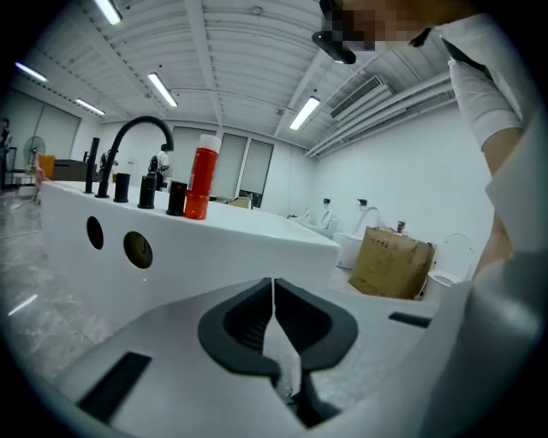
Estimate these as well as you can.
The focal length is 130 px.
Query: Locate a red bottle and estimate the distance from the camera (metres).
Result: (203, 175), 0.3 m
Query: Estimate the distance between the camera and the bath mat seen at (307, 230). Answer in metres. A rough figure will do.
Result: not visible
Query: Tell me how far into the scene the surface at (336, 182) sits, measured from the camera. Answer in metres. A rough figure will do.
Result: 3.1 m
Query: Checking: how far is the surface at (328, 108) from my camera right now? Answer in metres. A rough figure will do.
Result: 2.1 m
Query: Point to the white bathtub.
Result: (181, 249)
